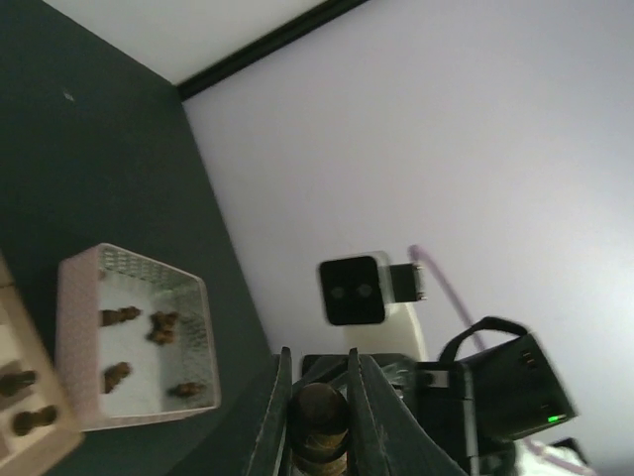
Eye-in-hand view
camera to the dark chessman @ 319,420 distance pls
Roughly 7 cm from the viewpoint.
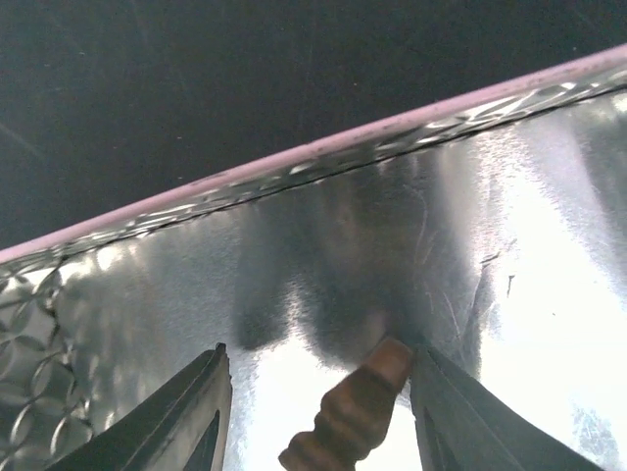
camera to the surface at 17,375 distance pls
Roughly 10 cm from the viewpoint.
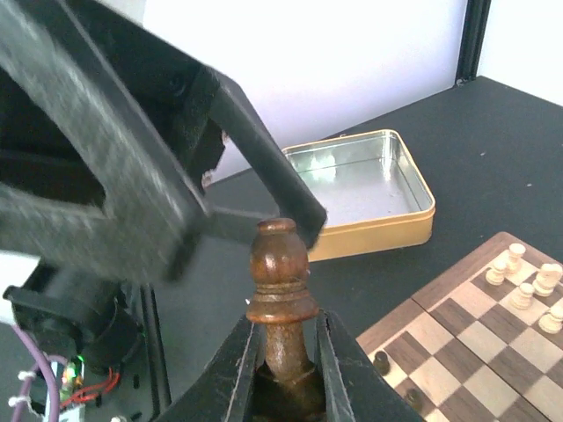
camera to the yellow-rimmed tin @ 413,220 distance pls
Roughly 39 cm from the viewpoint.
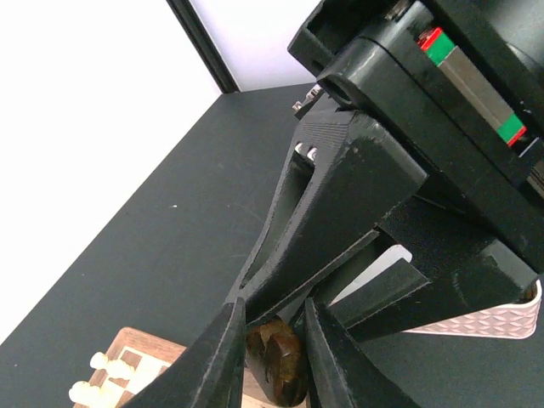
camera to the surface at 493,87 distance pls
Roughly 7 cm from the viewpoint.
